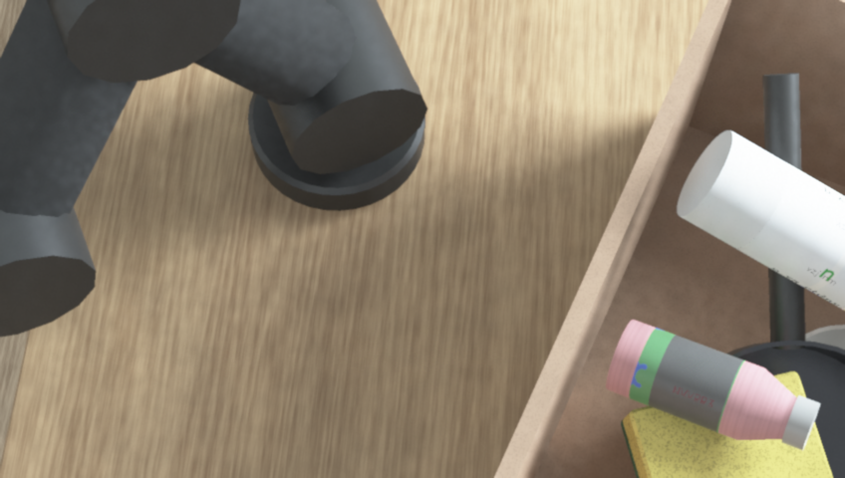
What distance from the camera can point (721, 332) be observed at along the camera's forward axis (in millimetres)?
1102

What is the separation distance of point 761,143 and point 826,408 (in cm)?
22.9

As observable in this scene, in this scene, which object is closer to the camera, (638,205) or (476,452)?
(638,205)

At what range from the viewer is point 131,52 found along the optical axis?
866mm

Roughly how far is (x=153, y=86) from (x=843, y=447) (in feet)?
1.940

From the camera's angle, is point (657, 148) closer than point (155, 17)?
No

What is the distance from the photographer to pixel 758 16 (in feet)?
3.334

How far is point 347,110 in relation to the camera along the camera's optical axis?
102.6 centimetres

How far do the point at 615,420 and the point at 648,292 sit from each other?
10.4 centimetres

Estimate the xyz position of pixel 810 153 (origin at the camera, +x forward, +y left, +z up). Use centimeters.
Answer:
(113.3, -29.4, 6.5)

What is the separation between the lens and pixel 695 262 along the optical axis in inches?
44.30

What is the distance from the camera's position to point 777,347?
0.943 meters

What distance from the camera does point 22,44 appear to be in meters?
0.877

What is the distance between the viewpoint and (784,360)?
1027 millimetres

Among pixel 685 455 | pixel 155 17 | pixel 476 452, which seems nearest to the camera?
pixel 155 17

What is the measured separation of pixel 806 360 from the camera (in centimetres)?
102.5

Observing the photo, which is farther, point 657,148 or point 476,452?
point 476,452

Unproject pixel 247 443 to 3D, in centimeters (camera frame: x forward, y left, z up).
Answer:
(106.8, 12.5, -14.6)

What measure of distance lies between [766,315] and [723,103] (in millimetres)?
162

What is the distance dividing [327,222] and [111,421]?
219mm

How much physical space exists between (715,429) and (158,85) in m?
0.542

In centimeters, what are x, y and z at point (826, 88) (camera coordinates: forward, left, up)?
(105.3, -28.4, 10.6)

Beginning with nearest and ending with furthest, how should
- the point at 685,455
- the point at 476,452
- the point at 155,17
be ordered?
1. the point at 155,17
2. the point at 685,455
3. the point at 476,452
